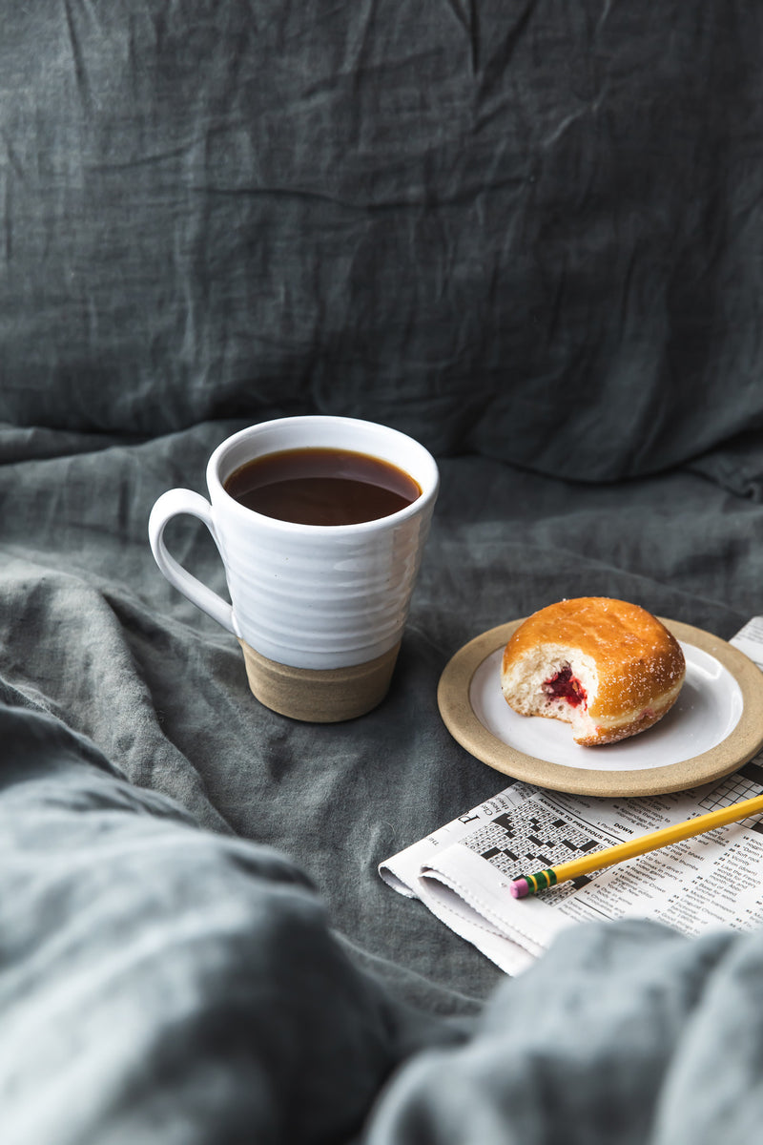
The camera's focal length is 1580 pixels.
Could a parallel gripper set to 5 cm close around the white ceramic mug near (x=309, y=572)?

No.

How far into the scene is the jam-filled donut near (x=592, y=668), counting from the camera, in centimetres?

69.6

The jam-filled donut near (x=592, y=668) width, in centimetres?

8.1

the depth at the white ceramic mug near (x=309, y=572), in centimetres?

67.6

